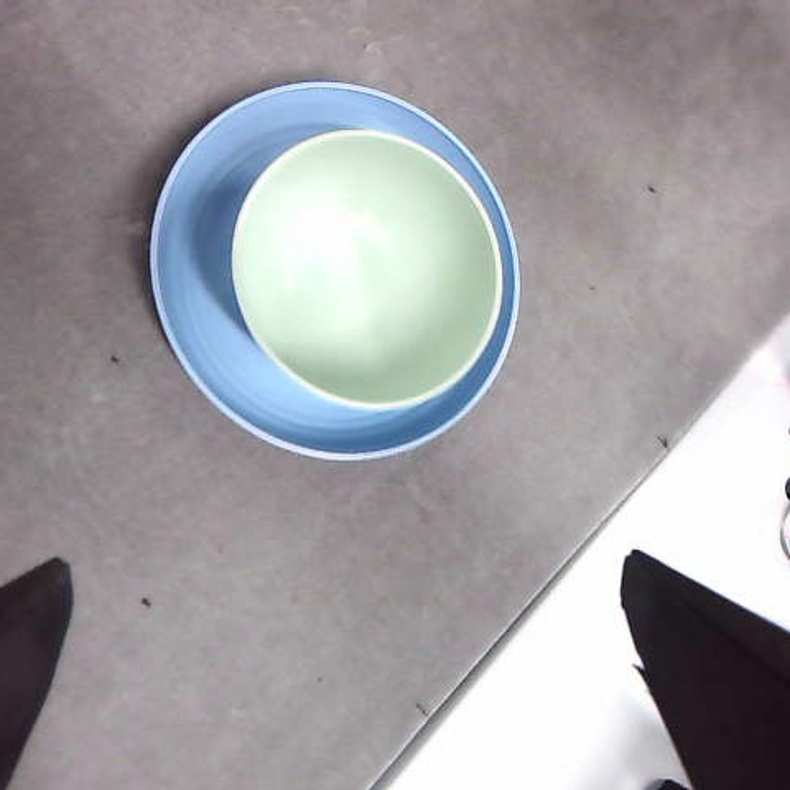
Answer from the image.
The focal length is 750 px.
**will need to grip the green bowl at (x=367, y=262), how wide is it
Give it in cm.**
13.7

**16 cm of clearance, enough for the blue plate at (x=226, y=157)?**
no

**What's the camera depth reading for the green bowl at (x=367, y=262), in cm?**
41.6

